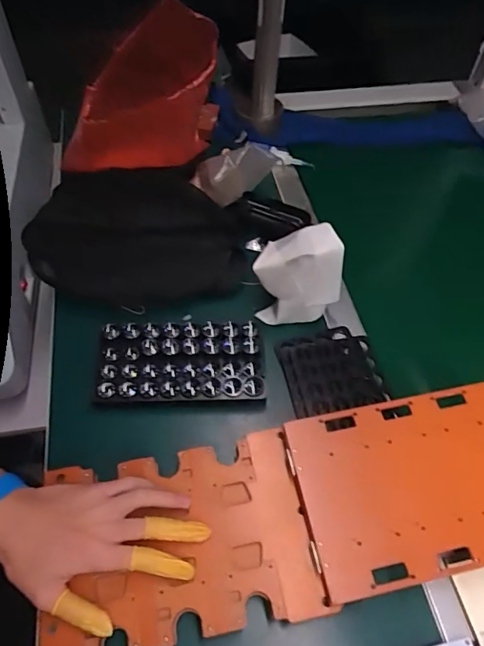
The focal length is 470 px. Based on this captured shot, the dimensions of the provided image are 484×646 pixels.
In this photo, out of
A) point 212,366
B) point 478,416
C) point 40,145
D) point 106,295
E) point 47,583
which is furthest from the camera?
point 40,145

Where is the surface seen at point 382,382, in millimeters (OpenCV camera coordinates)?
(164, 70, 551)

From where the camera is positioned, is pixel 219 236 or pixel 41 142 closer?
pixel 219 236

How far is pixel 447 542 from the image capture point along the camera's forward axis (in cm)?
41.5

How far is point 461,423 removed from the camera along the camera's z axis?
1.544ft

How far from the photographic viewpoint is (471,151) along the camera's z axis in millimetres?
857

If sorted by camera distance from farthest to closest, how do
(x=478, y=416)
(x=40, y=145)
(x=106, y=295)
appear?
(x=40, y=145), (x=106, y=295), (x=478, y=416)

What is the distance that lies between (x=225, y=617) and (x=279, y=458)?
0.145m

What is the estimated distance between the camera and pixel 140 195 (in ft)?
2.272

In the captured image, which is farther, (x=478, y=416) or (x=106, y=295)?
(x=106, y=295)

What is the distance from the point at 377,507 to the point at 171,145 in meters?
0.626

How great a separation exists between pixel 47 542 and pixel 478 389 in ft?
1.429

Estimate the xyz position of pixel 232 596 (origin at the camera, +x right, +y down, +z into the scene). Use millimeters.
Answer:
(-8, 234, 404)

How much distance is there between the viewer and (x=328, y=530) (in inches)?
16.54

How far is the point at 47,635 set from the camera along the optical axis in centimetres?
37.8

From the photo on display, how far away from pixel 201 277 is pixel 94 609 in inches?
15.02

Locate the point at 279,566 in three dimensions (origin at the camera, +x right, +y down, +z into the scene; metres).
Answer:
(0.033, 0.215, 0.418)

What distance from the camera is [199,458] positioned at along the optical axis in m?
0.471

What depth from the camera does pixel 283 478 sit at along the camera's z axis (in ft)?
1.516

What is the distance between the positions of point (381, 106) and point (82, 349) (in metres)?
0.751

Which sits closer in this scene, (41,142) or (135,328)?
(135,328)

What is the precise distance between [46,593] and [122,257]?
15.56 inches

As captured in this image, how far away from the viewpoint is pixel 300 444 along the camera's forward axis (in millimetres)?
460
